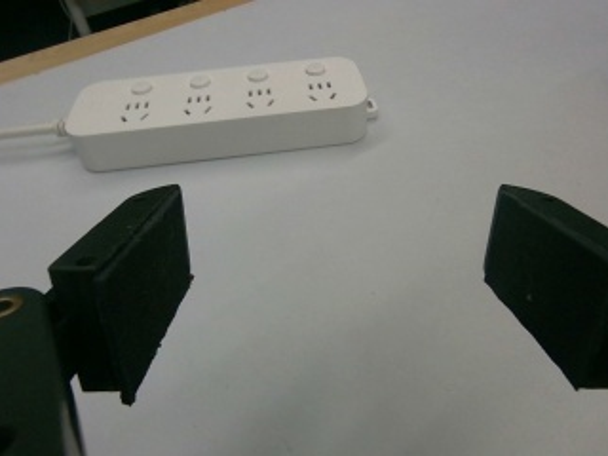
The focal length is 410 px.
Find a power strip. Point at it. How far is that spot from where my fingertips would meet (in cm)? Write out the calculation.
Where the fingertips would meet: pixel (346, 235), depth ≈ 11.2 cm
Power strip: pixel (215, 113), depth ≈ 27.3 cm
Forward = object depth - fingertip depth = 27.3 - 11.2 = 16.1 cm
Right of the fingertips ≈ -7.2 cm
Down from the fingertips ≈ -7.8 cm
Straight-line distance = √(forward² + right² + down²) = √(16.1² + (-7.2)² + (-7.8)²) = 19.3 cm
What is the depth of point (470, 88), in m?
0.34
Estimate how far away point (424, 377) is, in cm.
18.4
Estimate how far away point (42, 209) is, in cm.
26.6
